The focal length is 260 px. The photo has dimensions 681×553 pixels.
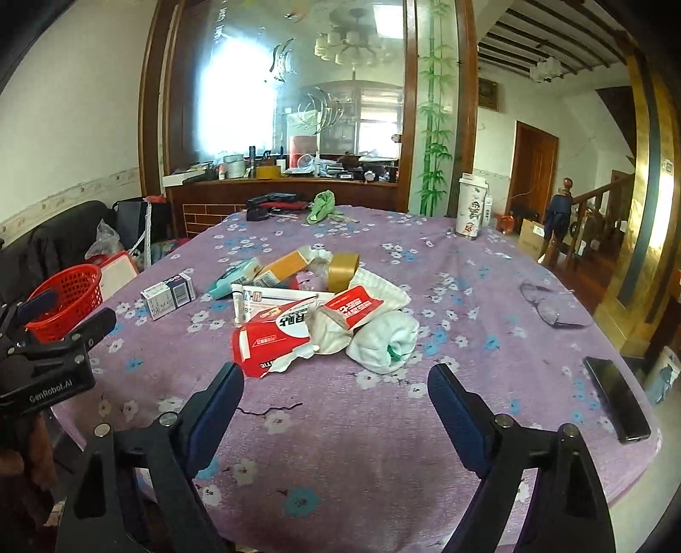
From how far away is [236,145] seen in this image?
3.774 feet

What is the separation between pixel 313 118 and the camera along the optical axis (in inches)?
39.55

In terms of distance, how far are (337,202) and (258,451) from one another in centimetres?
97.1

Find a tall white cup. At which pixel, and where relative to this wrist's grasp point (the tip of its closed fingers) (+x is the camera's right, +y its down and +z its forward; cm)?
[470,206], offset (37.5, -27.9, 50.3)

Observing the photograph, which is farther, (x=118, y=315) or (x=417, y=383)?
(x=118, y=315)

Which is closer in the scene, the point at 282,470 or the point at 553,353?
the point at 282,470

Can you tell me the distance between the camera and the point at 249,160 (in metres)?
1.102

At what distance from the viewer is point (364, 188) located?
0.965m

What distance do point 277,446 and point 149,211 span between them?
4.304ft

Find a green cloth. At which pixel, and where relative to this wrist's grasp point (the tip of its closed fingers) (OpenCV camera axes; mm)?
(321, 206), offset (-44, -286, 595)

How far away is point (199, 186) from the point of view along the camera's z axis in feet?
3.573

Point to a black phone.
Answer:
(617, 398)

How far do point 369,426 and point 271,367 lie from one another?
10.4 cm

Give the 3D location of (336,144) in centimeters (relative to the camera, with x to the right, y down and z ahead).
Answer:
(0.5, -68.0, 105.2)

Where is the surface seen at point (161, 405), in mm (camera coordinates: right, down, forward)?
(-163, 105, 187)

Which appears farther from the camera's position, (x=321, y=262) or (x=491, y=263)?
(x=491, y=263)

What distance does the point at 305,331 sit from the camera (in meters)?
0.223

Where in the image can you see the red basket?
[70, 298]

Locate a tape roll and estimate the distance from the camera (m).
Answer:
(342,266), 0.318 m

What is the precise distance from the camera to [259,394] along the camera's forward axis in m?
0.220

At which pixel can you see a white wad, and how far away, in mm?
(383, 340), 231 mm

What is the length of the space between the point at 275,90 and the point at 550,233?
2.976m

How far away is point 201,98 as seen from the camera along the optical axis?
3.467 feet
